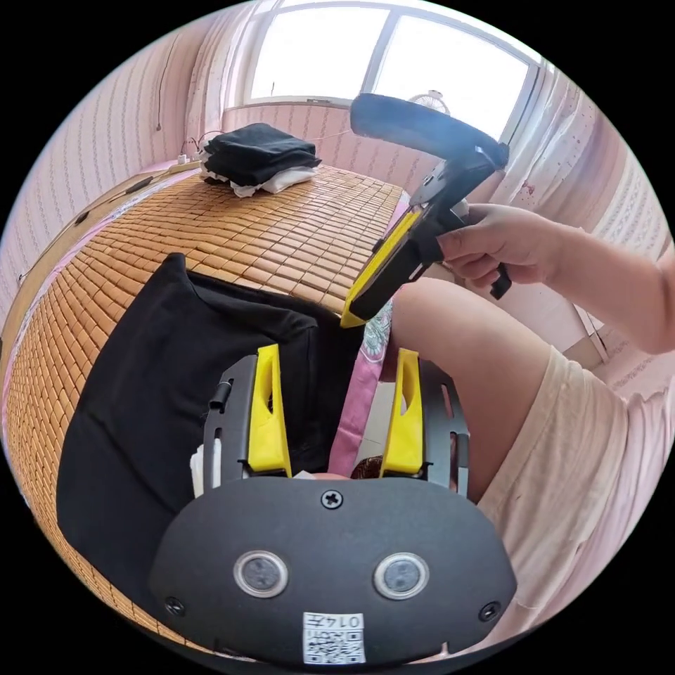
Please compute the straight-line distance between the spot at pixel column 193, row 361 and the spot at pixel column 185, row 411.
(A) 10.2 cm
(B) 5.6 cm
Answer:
(B)
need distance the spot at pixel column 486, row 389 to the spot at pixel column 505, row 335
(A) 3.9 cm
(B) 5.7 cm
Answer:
(B)
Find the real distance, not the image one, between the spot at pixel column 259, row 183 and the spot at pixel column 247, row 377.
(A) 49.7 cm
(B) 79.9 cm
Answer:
(A)
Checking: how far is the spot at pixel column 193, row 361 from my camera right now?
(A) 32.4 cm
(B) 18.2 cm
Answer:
(B)
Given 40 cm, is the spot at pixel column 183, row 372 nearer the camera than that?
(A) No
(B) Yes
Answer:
(B)
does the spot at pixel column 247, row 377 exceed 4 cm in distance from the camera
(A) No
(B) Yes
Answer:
(B)
